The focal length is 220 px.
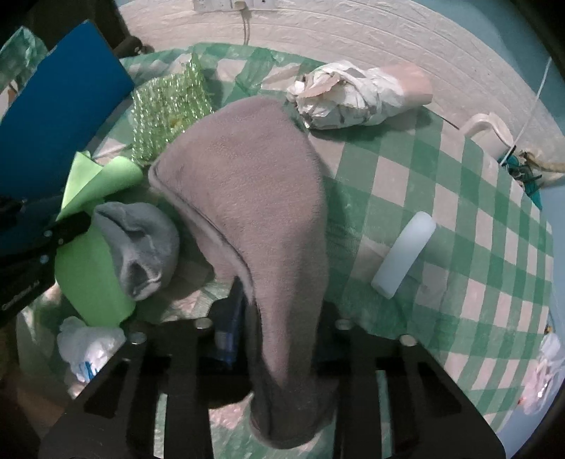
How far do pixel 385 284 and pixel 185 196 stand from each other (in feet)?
0.468

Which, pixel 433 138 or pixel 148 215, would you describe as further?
pixel 433 138

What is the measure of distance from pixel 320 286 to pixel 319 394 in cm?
5.1

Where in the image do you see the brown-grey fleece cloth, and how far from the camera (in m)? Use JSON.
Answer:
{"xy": [254, 184], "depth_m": 0.110}

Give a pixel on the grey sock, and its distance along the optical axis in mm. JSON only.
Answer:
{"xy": [141, 247], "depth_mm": 98}

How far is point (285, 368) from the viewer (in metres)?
0.077

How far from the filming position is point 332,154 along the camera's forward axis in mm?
157

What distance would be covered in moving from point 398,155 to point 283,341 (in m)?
0.163

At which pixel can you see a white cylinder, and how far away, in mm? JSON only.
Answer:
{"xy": [406, 258], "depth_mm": 130}

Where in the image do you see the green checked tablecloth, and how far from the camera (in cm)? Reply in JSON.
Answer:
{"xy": [459, 198], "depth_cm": 14.2}

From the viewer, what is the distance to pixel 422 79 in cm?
11.2

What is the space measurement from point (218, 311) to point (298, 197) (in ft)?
0.211

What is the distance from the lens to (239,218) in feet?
0.353

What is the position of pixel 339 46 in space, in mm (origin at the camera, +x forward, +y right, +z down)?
(189, 81, -224)

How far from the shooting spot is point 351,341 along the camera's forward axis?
6.7cm

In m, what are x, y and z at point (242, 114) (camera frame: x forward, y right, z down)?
(0.131, -0.021, -0.077)

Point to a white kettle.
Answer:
(491,131)

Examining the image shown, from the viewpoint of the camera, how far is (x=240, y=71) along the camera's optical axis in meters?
0.169

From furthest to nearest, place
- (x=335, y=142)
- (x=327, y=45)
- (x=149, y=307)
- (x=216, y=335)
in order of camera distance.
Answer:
(x=327, y=45) → (x=335, y=142) → (x=149, y=307) → (x=216, y=335)

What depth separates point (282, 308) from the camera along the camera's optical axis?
0.086m

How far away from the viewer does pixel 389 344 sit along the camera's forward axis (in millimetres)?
66

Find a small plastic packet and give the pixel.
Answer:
(88,350)

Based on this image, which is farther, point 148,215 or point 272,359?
point 148,215
